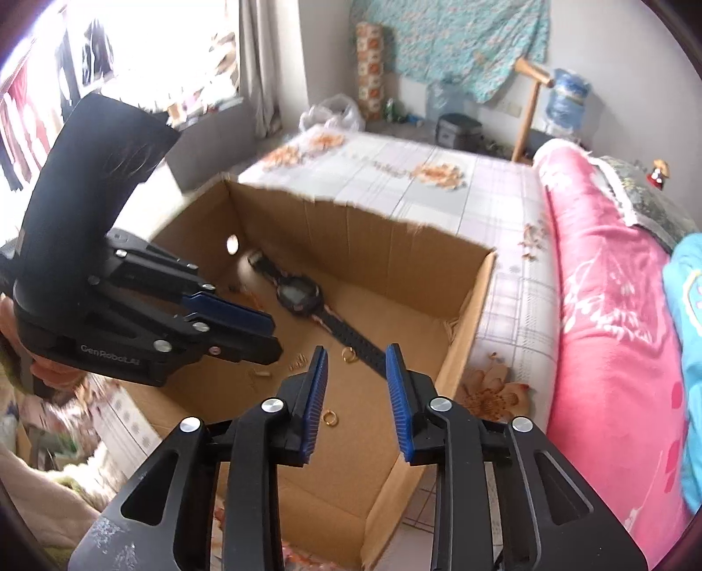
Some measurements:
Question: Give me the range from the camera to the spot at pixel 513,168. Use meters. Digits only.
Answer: 0.479

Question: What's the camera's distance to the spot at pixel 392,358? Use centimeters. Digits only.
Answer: 10.8

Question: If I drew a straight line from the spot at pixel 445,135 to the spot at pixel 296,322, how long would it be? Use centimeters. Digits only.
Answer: 158.1

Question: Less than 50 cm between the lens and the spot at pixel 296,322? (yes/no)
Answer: Yes.

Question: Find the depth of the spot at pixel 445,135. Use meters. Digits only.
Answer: 1.393

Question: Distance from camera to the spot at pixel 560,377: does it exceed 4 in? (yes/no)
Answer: Yes.

